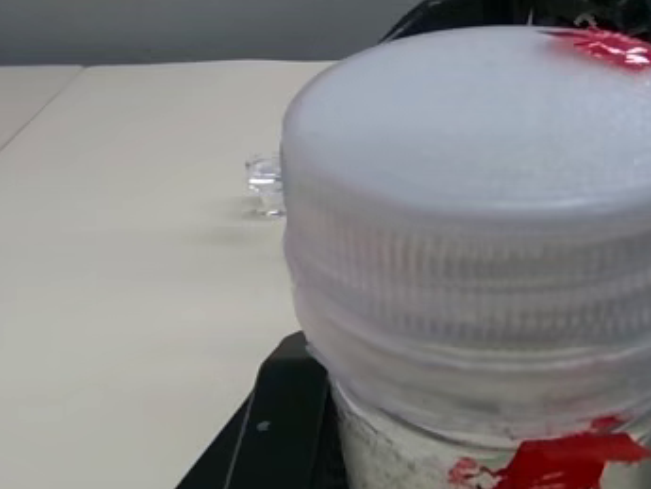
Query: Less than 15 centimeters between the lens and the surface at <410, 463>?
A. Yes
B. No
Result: A
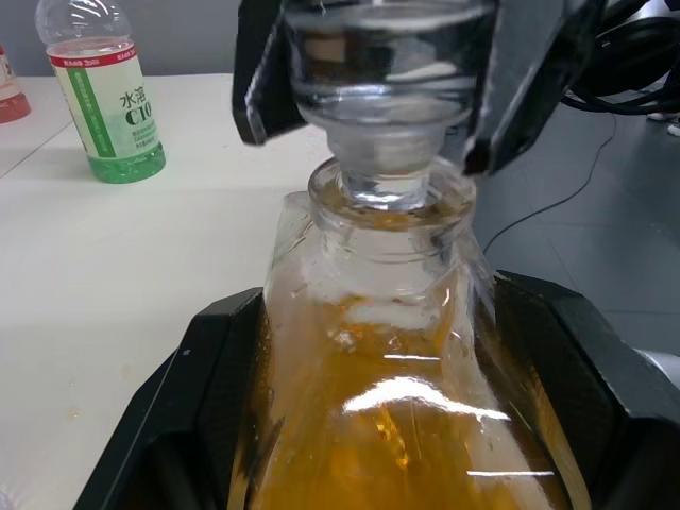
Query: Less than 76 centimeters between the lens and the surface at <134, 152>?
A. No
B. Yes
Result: B
